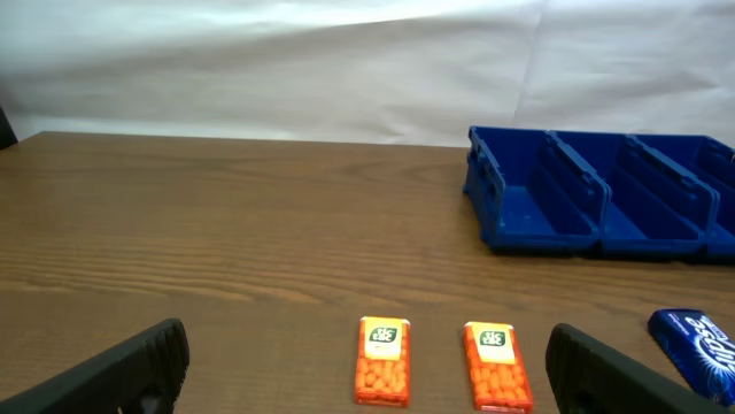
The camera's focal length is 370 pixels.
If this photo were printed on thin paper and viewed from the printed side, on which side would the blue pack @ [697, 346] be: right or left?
right
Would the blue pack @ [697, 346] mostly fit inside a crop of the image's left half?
no
